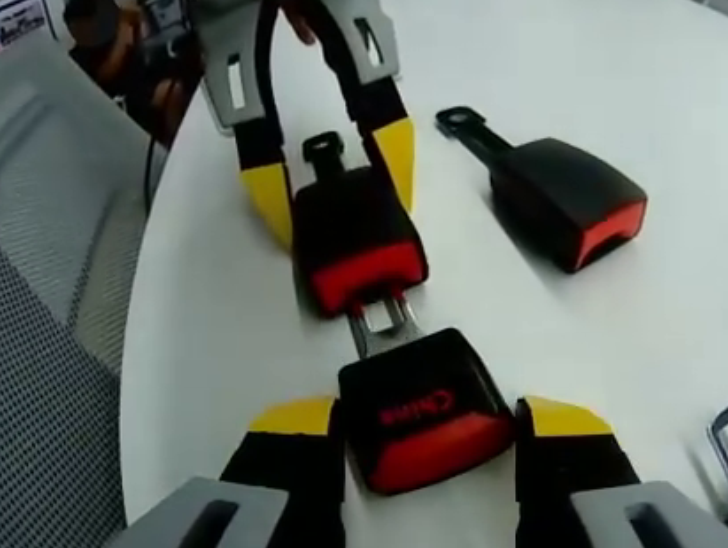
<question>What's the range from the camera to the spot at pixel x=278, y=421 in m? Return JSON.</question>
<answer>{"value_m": 0.096}</answer>
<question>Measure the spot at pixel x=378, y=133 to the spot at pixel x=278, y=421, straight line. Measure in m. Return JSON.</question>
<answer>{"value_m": 0.136}</answer>
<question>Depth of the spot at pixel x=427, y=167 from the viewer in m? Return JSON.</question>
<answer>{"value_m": 0.217}</answer>
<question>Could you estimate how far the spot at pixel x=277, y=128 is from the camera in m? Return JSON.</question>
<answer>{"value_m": 0.169}</answer>
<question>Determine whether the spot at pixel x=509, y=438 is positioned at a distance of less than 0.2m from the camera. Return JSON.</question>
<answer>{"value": true}</answer>
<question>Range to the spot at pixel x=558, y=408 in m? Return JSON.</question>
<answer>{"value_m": 0.093}</answer>
